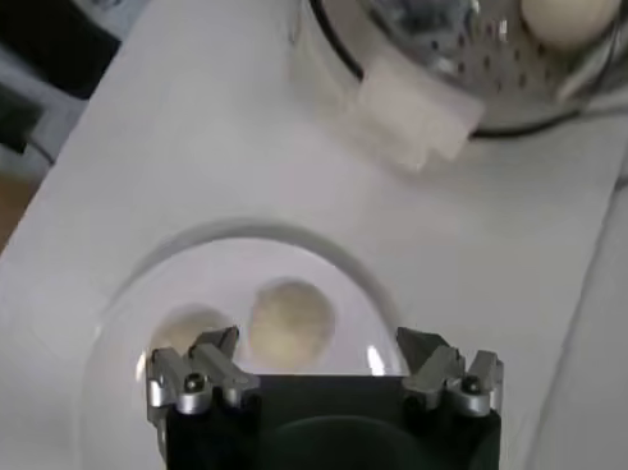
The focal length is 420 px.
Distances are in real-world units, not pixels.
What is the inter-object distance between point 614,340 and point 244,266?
0.415 metres

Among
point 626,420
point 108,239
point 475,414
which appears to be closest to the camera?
point 475,414

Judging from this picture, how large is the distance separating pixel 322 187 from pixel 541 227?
0.253m

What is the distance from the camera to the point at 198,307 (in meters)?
0.404

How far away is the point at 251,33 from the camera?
0.448 m

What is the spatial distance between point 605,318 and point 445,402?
427 millimetres

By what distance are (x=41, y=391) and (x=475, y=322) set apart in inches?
17.21

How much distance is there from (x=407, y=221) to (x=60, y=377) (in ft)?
1.234

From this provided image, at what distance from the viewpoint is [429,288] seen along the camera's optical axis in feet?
1.473

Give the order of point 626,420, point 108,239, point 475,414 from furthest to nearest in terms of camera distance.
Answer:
point 626,420, point 108,239, point 475,414

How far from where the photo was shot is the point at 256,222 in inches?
16.79

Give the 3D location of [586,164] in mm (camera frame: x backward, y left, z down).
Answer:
(-496, -317, -82)

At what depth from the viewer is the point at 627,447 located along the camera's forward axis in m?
0.463

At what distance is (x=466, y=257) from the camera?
0.460 metres

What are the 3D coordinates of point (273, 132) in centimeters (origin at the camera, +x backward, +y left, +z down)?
(-44.0, 4.3, -10.8)

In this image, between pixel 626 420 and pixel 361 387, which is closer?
pixel 361 387

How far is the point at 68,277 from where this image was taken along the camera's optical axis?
1.290 ft

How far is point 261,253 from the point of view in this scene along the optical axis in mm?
405

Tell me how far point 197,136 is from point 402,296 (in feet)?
0.888

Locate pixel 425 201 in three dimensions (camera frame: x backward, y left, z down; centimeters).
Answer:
(-45.9, -12.0, -3.7)

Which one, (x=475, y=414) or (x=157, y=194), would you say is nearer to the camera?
(x=475, y=414)

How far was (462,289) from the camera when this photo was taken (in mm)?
455

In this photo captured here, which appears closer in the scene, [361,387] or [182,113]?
[361,387]
